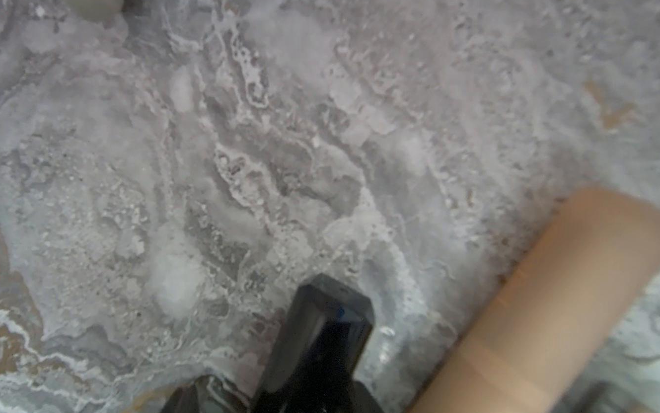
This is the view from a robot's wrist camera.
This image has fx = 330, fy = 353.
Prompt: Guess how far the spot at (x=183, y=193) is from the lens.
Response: Approx. 0.082 metres.

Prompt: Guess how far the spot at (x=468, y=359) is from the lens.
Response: Approx. 0.085 metres.

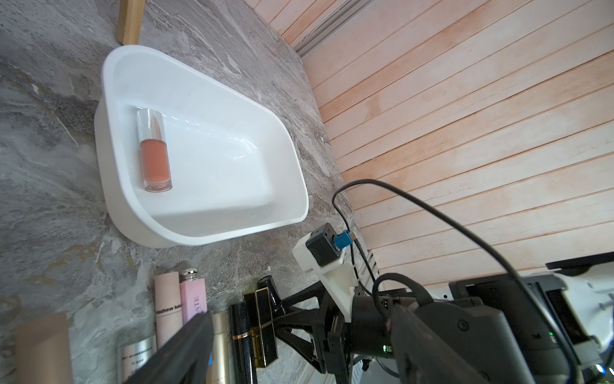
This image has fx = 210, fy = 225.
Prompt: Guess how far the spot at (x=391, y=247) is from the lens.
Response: Approx. 0.710 metres.

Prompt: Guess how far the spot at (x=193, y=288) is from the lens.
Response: Approx. 0.192 metres.

